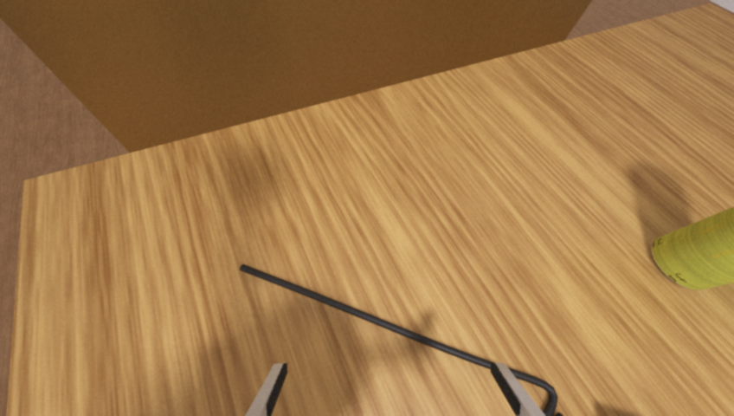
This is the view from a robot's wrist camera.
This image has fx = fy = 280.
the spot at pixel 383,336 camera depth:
21.6 centimeters
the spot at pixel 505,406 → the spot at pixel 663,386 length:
13.1 centimeters
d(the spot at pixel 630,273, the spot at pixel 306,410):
30.5 centimeters
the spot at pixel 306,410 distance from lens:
18.9 centimeters
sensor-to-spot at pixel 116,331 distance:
20.2 centimeters
